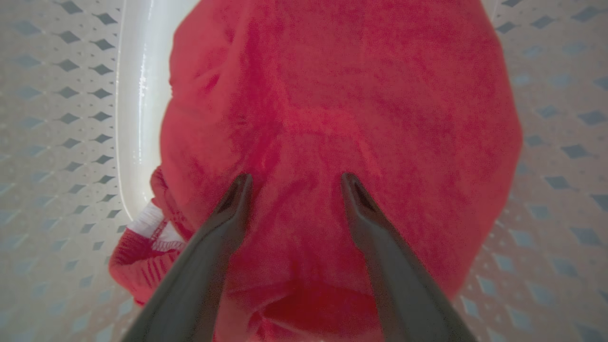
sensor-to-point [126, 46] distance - 128 mm
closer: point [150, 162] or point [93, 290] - point [93, 290]
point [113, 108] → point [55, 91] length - 28 mm
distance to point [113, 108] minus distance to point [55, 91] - 26 mm
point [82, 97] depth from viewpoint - 122 mm
